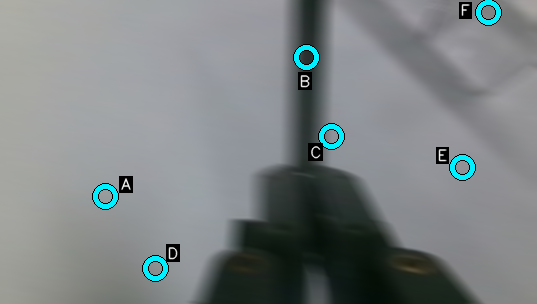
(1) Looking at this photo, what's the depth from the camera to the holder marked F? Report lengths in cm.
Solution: 16.6 centimeters.
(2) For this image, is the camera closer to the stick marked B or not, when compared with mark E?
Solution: Yes.
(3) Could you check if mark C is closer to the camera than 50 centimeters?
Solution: Yes.
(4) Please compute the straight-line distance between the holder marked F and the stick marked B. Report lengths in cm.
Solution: 12.1 centimeters.
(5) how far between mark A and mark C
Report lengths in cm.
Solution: 10.7 centimeters.
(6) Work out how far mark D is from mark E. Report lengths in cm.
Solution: 14.2 centimeters.
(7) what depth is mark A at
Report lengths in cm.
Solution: 17.9 centimeters.
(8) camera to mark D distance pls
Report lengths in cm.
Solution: 16.4 centimeters.
